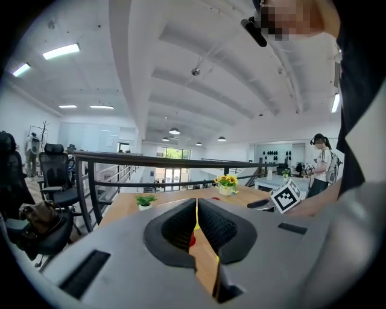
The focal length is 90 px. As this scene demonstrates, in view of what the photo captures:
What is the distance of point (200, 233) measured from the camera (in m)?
0.289

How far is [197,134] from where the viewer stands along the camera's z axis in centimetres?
722.6

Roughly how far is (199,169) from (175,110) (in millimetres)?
4533

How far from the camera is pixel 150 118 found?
5246 mm

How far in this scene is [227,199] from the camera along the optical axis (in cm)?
62.3

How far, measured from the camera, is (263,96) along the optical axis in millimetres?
2785

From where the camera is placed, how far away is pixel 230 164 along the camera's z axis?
45.67 inches

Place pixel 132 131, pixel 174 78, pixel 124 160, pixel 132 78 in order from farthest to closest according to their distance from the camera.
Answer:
pixel 132 131
pixel 174 78
pixel 132 78
pixel 124 160

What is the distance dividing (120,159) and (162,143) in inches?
251.22

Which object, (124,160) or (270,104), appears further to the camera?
(270,104)

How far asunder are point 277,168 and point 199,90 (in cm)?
379.6

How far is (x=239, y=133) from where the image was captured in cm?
551.3

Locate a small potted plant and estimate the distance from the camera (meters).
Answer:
(145,202), 0.371 meters

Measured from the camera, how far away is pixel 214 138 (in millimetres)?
6934

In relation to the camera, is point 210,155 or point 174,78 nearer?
point 174,78

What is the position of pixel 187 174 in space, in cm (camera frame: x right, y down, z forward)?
(-59.9, 152.7, 696.4)

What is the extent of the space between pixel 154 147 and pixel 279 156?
8544mm

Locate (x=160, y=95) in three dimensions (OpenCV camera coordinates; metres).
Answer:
(-1.504, -2.611, 3.462)
